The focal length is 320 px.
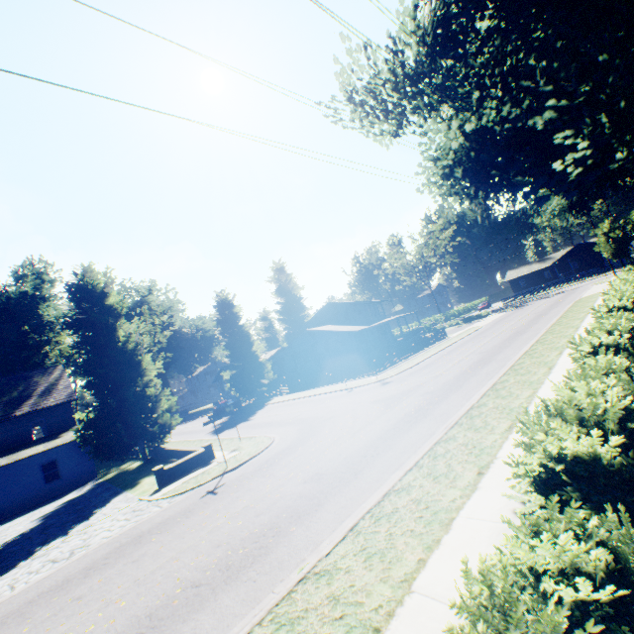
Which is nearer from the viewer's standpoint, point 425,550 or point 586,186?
point 425,550

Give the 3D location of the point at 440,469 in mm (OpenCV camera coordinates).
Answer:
(2999, 3697, 7707)

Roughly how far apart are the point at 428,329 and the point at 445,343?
25.4 m

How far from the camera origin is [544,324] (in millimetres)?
23906

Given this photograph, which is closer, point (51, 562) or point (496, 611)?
point (496, 611)

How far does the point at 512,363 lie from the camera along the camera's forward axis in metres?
15.3

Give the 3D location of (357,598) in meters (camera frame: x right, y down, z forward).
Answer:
(0.60, 4.23, 4.75)

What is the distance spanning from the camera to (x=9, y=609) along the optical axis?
27.5 feet

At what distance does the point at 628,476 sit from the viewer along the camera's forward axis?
439 centimetres

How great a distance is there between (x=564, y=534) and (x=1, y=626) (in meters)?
12.3

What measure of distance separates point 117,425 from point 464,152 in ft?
86.7

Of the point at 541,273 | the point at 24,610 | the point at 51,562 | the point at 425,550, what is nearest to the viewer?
the point at 425,550

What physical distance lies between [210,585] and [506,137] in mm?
17986

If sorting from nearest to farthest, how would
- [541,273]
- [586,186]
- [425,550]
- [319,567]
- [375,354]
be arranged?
1. [425,550]
2. [319,567]
3. [586,186]
4. [375,354]
5. [541,273]

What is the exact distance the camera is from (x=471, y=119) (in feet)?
39.8

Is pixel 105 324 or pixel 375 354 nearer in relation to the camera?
pixel 105 324

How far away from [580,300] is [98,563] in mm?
37739

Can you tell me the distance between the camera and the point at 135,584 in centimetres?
747

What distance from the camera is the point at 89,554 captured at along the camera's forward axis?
10.2m

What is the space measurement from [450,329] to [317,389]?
28.1 metres

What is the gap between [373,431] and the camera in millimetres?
12648

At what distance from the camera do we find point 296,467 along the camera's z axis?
11.6 metres

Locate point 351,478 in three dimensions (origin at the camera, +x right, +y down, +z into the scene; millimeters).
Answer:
(985, 4666, 9133)
